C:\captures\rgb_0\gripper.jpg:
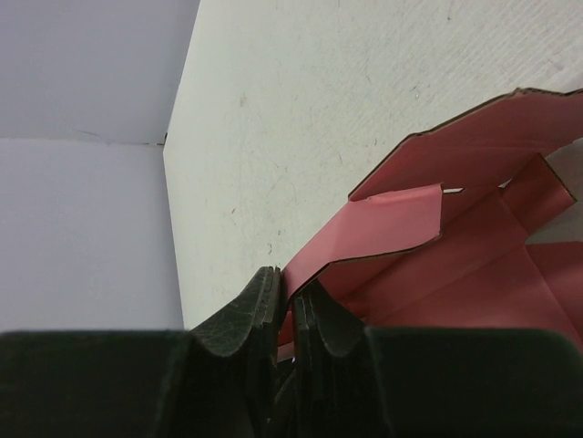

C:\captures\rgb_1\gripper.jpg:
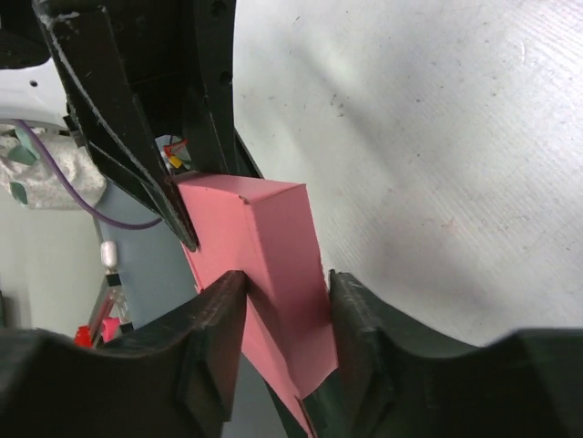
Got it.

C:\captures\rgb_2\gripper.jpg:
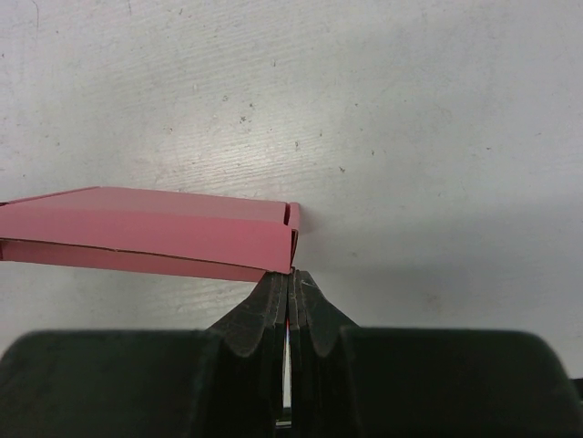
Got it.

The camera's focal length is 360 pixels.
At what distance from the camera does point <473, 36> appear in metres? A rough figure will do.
0.21m
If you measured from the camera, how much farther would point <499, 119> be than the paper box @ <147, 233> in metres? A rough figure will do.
0.06m
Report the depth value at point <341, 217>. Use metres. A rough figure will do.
0.22m
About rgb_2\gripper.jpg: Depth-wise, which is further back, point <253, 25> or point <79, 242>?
point <253, 25>
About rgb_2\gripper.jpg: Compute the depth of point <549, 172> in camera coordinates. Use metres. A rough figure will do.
0.21m
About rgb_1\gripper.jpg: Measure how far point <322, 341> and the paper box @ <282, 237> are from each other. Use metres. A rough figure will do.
0.05m
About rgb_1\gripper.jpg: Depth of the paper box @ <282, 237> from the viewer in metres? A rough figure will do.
0.12m
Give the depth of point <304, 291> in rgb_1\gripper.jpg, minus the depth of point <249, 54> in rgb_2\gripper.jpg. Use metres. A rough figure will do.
-0.09m
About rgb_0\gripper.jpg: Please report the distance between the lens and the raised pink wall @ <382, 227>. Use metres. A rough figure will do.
0.10m
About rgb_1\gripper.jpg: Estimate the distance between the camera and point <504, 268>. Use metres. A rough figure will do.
0.22m
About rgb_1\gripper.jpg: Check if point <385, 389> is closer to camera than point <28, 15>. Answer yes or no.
yes
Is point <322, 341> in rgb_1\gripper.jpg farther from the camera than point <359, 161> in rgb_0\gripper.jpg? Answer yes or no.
no
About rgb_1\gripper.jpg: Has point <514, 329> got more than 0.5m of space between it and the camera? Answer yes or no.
no
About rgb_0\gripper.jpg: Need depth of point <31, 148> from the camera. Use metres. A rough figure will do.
0.79m
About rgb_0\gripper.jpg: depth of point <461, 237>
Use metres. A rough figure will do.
0.16m
